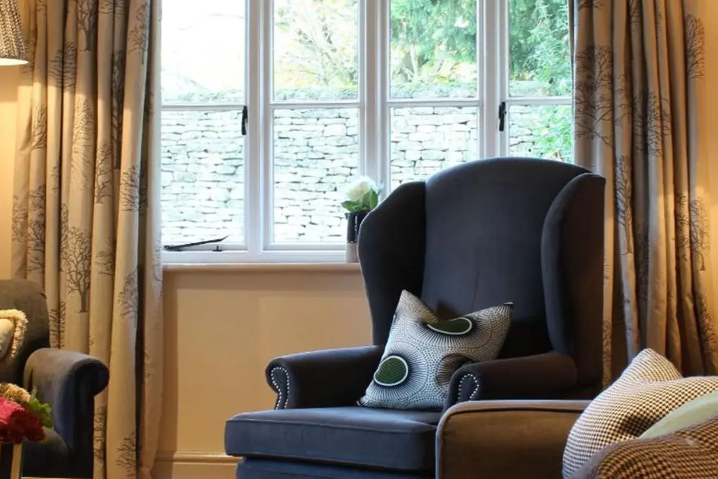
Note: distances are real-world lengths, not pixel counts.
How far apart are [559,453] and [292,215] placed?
279 cm

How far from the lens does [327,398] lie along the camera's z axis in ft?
13.4

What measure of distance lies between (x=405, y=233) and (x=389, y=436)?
1.03 m

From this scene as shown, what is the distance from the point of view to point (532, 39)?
5.22 metres

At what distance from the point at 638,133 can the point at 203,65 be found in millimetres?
1736

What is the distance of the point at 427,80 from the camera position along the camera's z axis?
5.26 m

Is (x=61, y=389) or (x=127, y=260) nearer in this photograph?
(x=61, y=389)

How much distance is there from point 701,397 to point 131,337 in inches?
123

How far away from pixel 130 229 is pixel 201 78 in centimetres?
76

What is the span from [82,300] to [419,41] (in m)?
1.64

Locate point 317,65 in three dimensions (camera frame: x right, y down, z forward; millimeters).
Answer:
(-163, -688, 5302)

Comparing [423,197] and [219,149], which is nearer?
[423,197]

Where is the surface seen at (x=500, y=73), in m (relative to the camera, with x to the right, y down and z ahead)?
(0.55, -0.64, 5.22)

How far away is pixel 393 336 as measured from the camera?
4.13 meters

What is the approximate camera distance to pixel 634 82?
15.8 ft

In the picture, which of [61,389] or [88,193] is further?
[88,193]

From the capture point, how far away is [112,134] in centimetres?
503

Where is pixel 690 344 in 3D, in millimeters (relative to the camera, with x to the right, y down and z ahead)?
(1164, 370, 4772)

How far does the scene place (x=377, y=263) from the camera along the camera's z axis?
4.40 metres

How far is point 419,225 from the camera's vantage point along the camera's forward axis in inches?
177

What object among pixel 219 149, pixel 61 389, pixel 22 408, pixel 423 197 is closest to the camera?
pixel 22 408

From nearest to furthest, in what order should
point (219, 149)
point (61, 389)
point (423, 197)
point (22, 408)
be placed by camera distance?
point (22, 408)
point (61, 389)
point (423, 197)
point (219, 149)

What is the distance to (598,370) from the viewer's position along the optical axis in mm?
3987
